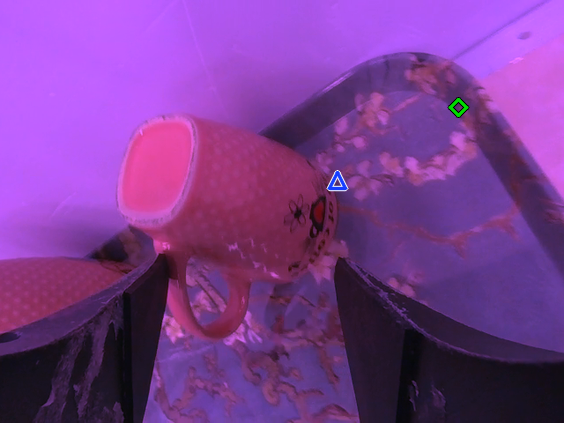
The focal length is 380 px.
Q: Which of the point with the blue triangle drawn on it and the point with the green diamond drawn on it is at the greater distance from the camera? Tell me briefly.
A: The point with the blue triangle drawn on it, it's more distant.
